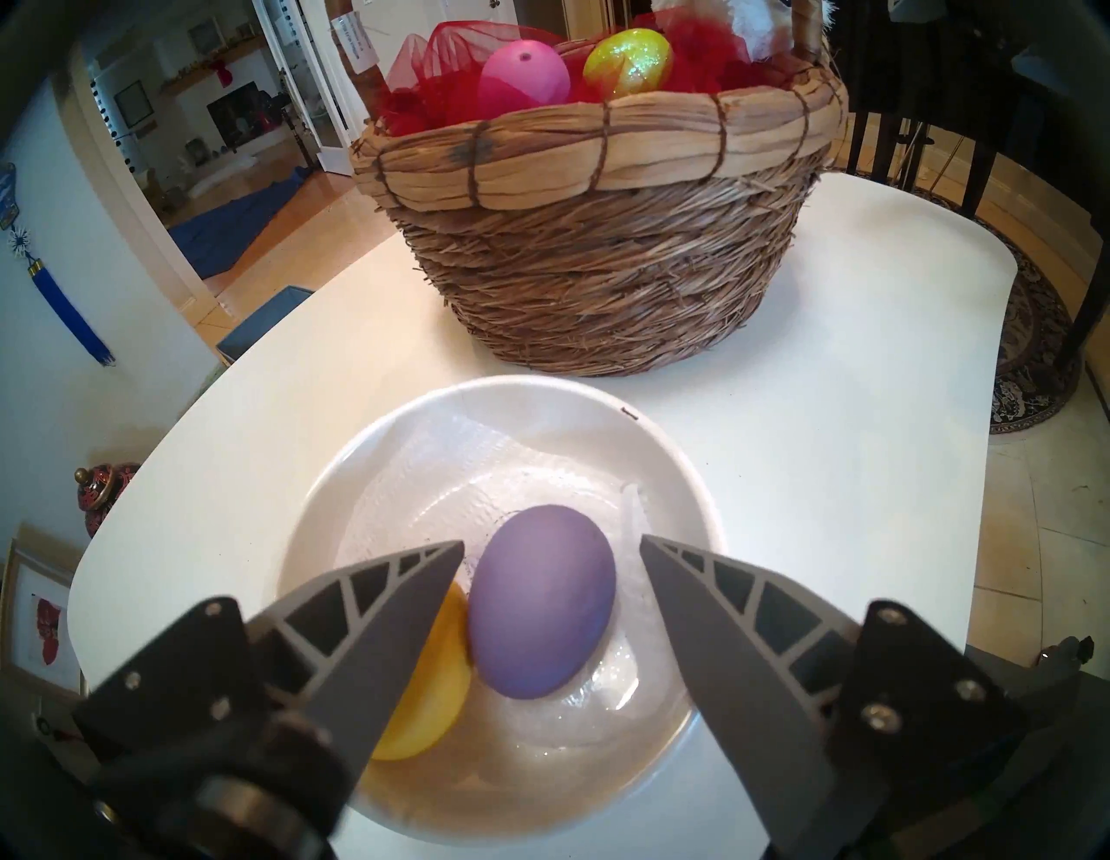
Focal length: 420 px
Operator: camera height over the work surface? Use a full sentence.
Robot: The lens's height over the work surface is 164 mm.
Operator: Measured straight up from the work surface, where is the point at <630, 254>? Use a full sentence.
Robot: Measured up from the work surface, the point at <630, 254> is at 78 mm.
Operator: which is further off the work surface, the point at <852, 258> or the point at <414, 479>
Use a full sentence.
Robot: The one that's higher is the point at <414, 479>.
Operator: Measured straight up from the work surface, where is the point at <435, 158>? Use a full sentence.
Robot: Measured up from the work surface, the point at <435, 158> is at 121 mm.
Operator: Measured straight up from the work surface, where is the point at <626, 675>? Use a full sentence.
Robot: The point at <626, 675> is 18 mm above the work surface.
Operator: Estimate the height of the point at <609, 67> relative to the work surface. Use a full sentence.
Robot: Measured up from the work surface, the point at <609, 67> is at 127 mm.
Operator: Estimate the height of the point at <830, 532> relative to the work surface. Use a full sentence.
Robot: The point at <830, 532> is 0 mm above the work surface.
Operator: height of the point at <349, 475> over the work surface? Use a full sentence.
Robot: Measured up from the work surface, the point at <349, 475> is at 48 mm.
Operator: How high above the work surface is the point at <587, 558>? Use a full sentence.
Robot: Relative to the work surface, the height of the point at <587, 558> is 49 mm.
